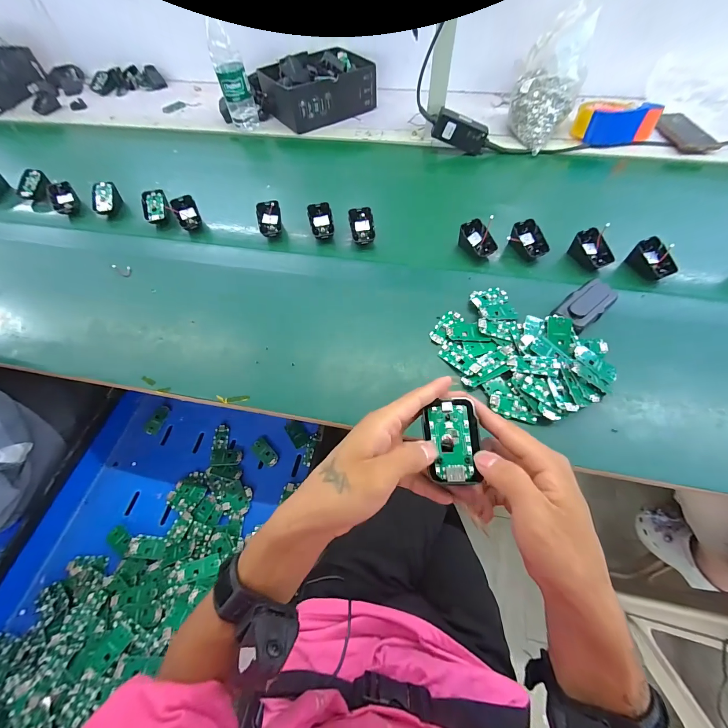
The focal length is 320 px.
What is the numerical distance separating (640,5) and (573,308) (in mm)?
1627

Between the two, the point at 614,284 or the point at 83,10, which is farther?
the point at 83,10

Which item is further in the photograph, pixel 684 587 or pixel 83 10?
pixel 83 10

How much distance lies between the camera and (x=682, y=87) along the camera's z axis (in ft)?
2.549

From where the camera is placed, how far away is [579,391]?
0.423 meters

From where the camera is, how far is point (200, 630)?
0.935 feet

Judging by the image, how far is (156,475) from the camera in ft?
2.095

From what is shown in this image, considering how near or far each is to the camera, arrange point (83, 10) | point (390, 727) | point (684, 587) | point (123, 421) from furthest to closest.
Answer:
point (83, 10) > point (684, 587) > point (123, 421) > point (390, 727)

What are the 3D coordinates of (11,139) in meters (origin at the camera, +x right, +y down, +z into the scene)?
(-1.084, -0.690, 0.980)

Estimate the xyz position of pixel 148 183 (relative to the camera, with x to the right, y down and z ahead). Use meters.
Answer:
(-0.497, -0.417, 0.737)

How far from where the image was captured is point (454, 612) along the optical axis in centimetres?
43.9

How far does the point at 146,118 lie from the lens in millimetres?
891

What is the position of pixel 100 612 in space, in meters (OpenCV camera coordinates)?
(-0.420, 0.396, 0.507)

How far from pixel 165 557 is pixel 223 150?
3.106ft

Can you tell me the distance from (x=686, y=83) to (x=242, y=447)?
1.332 metres

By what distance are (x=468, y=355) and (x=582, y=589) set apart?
30.7cm

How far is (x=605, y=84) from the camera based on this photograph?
1.389 metres

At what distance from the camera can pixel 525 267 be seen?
547 millimetres

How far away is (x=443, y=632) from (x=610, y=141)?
3.273 ft

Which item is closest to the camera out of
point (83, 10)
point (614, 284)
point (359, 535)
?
point (359, 535)

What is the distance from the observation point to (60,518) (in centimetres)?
57.2

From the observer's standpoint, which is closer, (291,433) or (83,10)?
(291,433)

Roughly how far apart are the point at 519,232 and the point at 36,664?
1.022 metres
